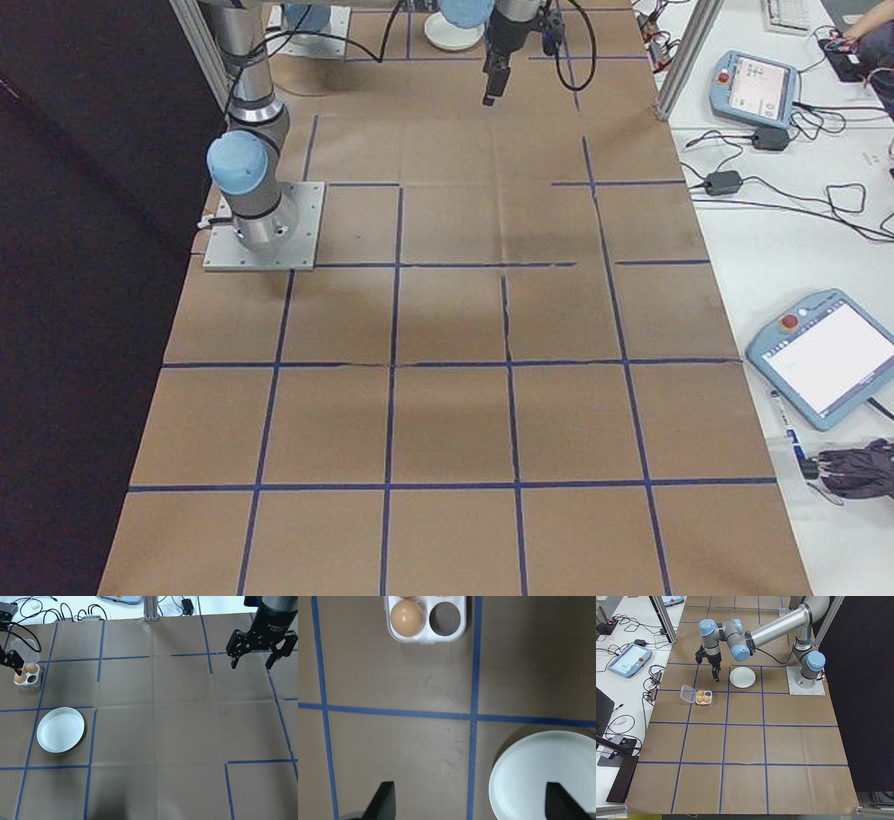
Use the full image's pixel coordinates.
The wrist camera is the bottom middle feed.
depth check: the white plate @ column 533, row 774 vs pixel column 334, row 769, which is farther Pixel column 334, row 769
In this image, which is closer: the eggs @ column 406, row 617 or pixel column 476, row 787? The eggs @ column 406, row 617
Say whether pixel column 492, row 811 is located less than 20 cm from the camera that shot this. True or false? False
What's the distance to pixel column 521, row 764 from the camera position? Roughly 36.4 cm
Find the distance between pixel column 508, row 678 and the camera. Roughly 34.3 cm
Is pixel column 450, row 612 less than 20 cm from the camera? True or false? False
I'd like the distance from the camera to pixel column 489, row 669. Roughly 34.4 cm
